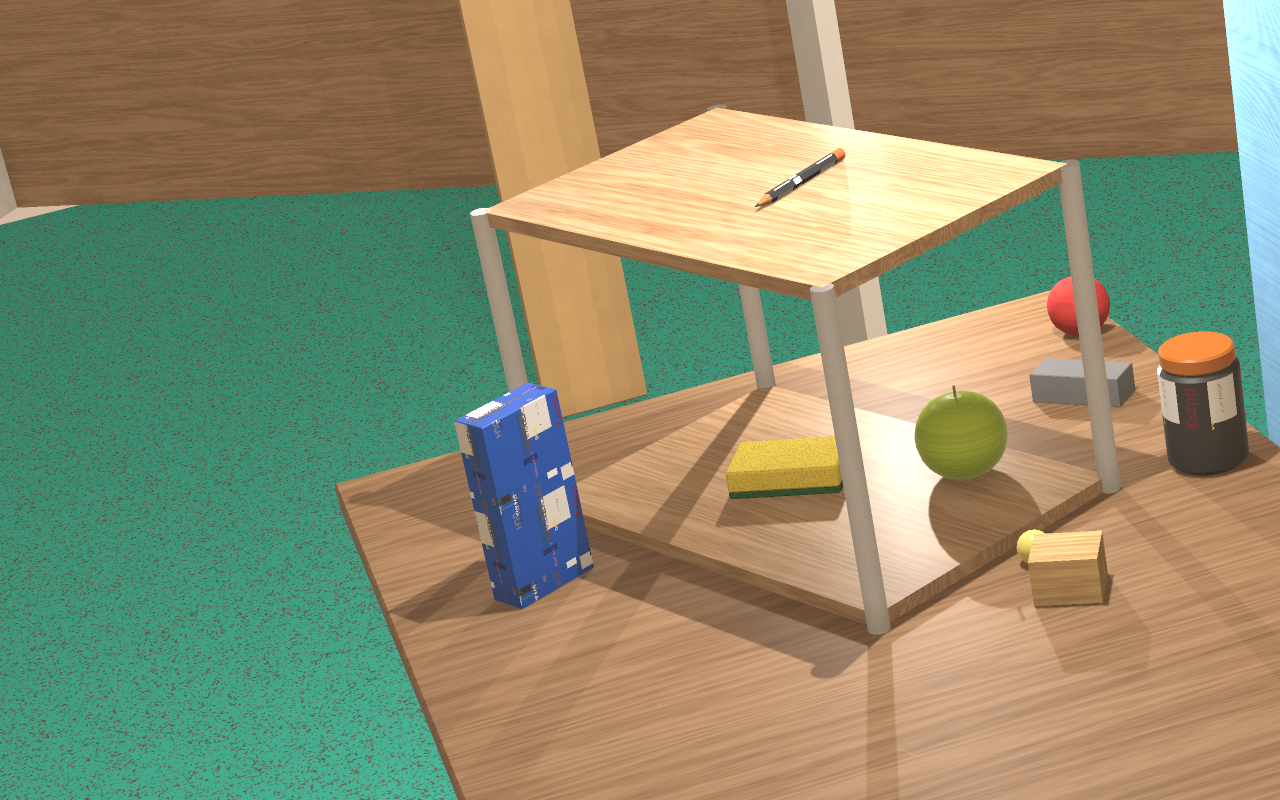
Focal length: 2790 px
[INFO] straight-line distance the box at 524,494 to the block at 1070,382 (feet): 2
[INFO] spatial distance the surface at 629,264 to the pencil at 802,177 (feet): 11
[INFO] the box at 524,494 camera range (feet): 8
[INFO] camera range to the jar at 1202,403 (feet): 8
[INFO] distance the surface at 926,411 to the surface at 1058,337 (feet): 1
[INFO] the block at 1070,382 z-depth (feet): 9
